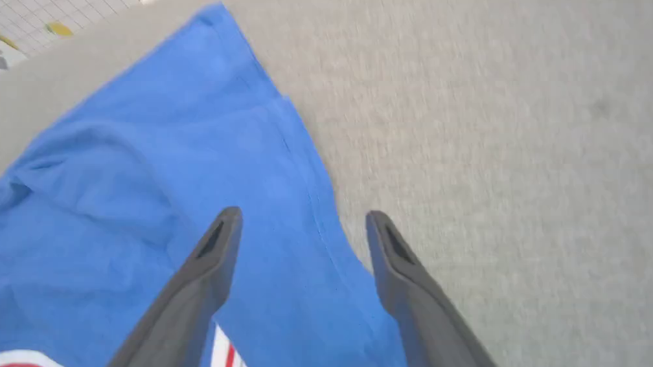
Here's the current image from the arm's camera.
Pixel (493, 56) appears at a camera distance of 21cm.
Pixel (585, 243) appears at a camera distance of 16cm.
Pixel (229, 358) appears at a camera distance of 18cm.
